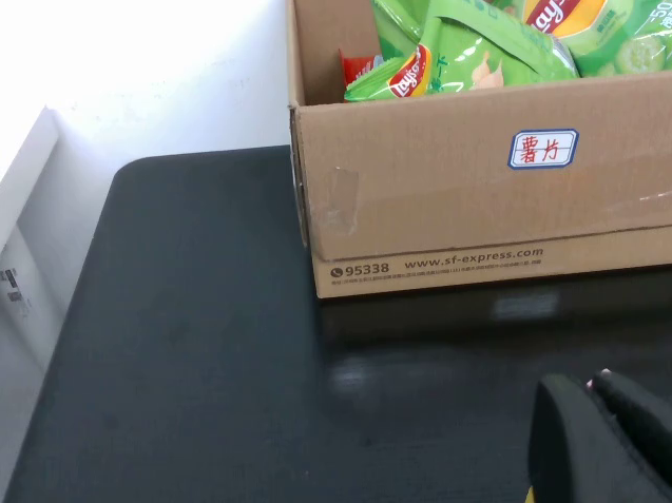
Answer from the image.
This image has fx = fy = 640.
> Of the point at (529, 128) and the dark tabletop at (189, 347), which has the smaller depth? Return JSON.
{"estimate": "point at (529, 128)"}
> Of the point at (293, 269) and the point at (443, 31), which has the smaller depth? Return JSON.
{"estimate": "point at (443, 31)"}
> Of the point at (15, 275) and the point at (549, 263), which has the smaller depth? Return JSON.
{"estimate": "point at (549, 263)"}
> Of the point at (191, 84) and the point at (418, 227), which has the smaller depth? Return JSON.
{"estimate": "point at (418, 227)"}
